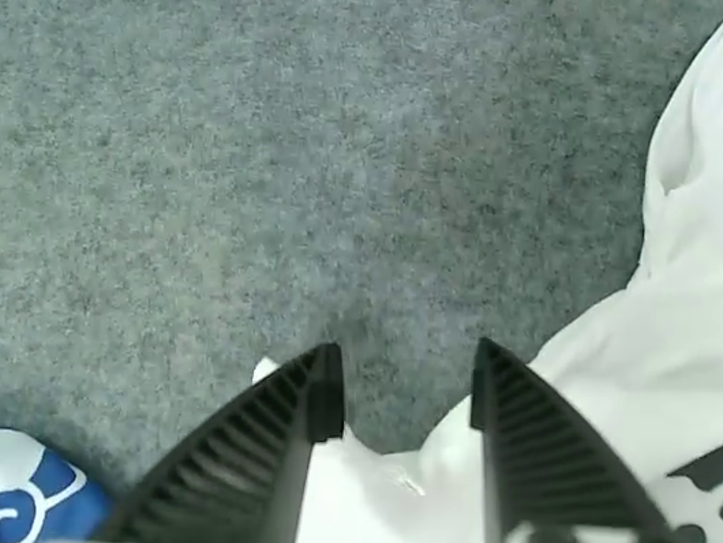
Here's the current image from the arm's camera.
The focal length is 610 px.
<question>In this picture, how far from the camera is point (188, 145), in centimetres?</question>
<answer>roughly 25.0 centimetres</answer>
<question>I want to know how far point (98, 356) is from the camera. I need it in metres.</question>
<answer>roughly 0.241 metres</answer>
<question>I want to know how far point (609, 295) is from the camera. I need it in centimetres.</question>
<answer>roughly 22.9 centimetres</answer>
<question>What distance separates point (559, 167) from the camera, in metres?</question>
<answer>roughly 0.237 metres</answer>
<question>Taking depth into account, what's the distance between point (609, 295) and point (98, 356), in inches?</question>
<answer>roughly 7.7 inches</answer>
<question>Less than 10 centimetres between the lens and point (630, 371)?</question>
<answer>no</answer>
